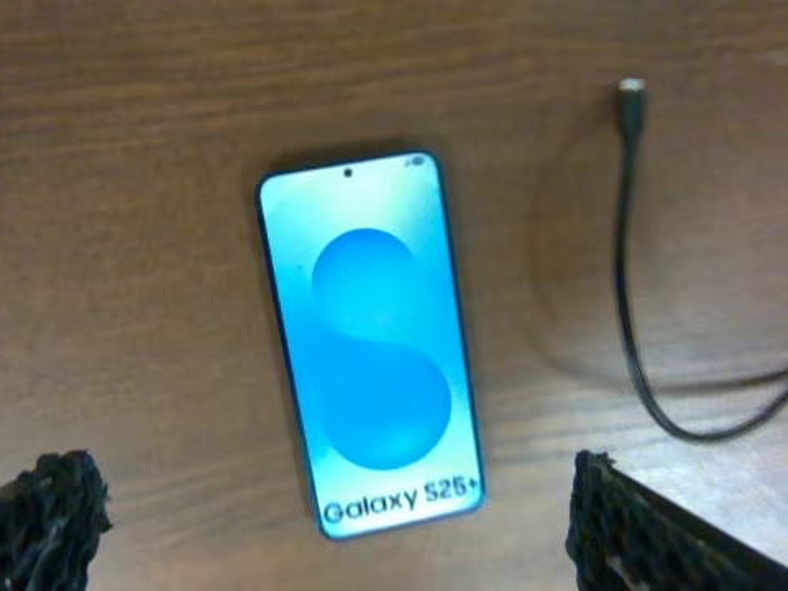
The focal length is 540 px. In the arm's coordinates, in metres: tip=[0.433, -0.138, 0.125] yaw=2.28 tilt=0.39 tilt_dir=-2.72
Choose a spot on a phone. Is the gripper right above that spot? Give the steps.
Phone: pixel (352, 215)
Spot straight below the gripper: (309, 354)
Offset right in the picture ≈ 0.017 m
Offset up in the picture ≈ 0.057 m
Picture right, in the arm's axes = (cos(yaw), sin(yaw)) = (cos(2.28), sin(2.28)) = (-0.651, 0.759)
Picture up, in the arm's axes = (-sin(yaw), cos(yaw)) = (-0.759, -0.651)
Move = offset right × picture right + offset up × picture up = 0.017 × (-0.651, 0.759) + 0.057 × (-0.759, -0.651) = (-0.054, -0.024) m
Target = tip + move = (0.433, -0.138) + (-0.054, -0.024) = (0.379, -0.162) m
Length of the move = √((-0.054)² + (-0.024)²) = 0.059 m
Lined up (within 0.02 m)? 0.059 ≥ 0.02, so no
